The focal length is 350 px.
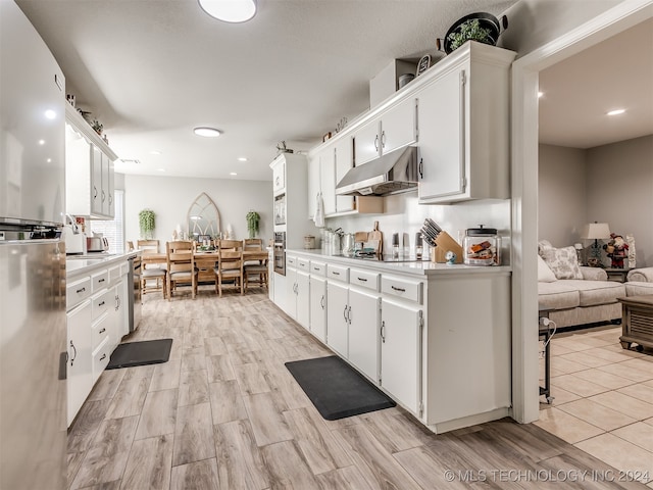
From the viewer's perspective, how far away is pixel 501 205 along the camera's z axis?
2195 millimetres

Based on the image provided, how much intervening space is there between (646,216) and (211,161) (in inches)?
277

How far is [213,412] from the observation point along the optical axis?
7.22ft

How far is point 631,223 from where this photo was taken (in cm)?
535

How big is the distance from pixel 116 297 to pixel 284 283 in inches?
82.7

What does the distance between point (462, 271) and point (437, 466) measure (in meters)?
0.99

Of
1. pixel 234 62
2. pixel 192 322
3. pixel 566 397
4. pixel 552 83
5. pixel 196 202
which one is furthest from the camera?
pixel 196 202

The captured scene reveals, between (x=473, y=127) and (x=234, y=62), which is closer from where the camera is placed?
(x=473, y=127)

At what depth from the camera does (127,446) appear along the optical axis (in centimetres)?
185

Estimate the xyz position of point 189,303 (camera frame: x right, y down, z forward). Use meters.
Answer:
(-2.26, 0.97, 5.82)

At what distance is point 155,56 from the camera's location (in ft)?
9.02

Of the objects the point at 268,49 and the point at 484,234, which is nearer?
the point at 484,234

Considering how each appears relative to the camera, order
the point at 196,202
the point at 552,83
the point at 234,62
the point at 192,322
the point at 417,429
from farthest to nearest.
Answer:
the point at 196,202 → the point at 192,322 → the point at 552,83 → the point at 234,62 → the point at 417,429

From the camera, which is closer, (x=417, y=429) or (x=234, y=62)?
(x=417, y=429)

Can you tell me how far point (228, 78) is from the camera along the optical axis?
10.3 ft

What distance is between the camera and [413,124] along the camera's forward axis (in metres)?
2.51

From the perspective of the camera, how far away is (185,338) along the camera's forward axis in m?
3.85

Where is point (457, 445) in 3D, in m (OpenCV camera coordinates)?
(0.69, 1.06, 1.86)

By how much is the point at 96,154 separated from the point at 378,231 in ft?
10.2

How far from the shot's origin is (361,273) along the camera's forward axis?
2.60m

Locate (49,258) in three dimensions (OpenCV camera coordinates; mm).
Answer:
(-836, 42, 1067)

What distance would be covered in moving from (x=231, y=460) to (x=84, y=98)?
11.9 feet

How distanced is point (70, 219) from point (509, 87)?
3.74 meters
